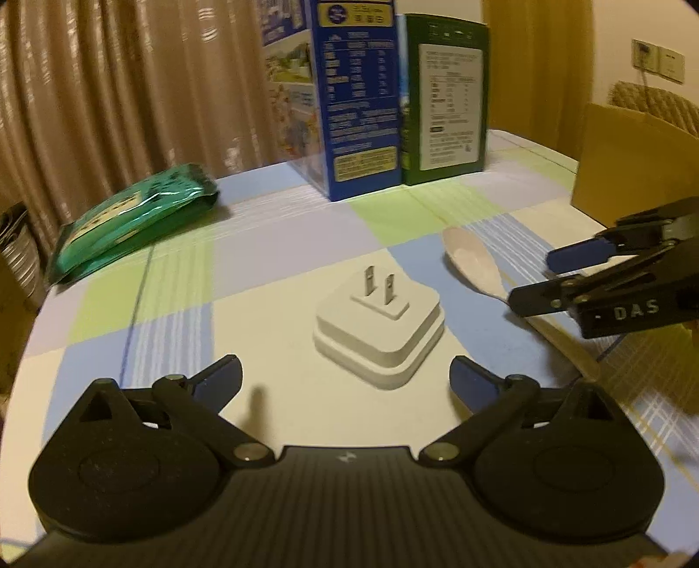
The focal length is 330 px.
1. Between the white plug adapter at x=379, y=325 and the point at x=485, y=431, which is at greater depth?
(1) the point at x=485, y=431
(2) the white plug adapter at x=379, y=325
2
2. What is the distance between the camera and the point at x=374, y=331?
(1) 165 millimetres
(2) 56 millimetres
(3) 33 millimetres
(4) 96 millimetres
1
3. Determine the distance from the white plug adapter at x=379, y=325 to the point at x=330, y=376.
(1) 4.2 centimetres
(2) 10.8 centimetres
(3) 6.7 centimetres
1
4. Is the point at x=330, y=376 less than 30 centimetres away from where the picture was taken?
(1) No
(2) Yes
2
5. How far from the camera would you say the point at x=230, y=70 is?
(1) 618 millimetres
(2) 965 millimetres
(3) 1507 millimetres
2
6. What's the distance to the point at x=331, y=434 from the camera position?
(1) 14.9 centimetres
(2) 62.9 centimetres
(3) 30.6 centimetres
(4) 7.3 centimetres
1
